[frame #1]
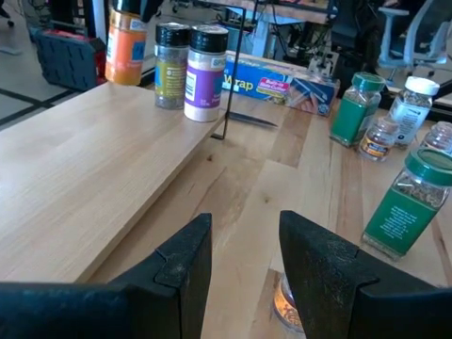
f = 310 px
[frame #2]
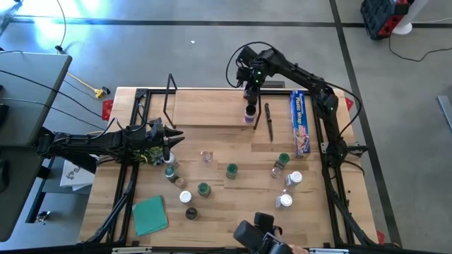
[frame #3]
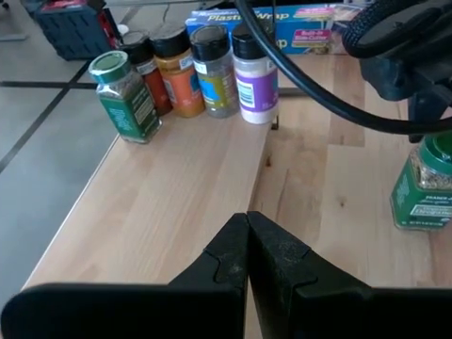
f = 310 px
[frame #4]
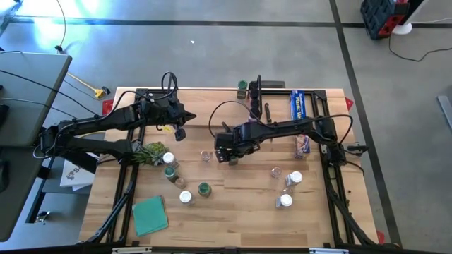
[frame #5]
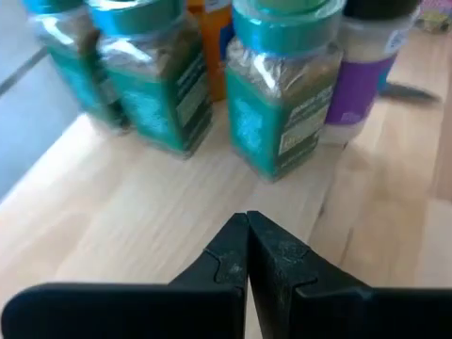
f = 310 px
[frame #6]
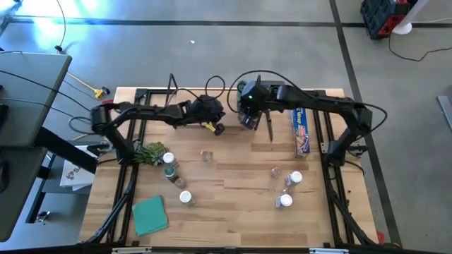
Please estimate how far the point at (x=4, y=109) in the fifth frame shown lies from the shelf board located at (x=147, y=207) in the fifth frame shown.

67.7 inches.

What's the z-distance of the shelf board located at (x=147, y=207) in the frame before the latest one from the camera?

7.6 inches.

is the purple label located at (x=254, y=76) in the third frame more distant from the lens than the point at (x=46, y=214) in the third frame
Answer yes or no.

No.

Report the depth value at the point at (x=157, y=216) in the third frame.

12.5 inches.

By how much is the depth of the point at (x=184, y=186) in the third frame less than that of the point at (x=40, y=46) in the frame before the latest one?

56.5 inches.

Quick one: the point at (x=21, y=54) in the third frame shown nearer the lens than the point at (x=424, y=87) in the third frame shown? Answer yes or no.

No.

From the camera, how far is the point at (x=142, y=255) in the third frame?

11.5 inches.

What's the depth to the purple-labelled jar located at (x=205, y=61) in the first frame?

14.3 inches.

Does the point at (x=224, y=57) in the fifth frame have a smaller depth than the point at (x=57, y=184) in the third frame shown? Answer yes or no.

Yes.

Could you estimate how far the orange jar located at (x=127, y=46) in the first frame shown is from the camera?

14.8 inches.

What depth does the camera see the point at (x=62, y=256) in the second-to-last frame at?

7.0 inches.

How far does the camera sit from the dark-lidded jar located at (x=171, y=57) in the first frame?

15.0 inches.

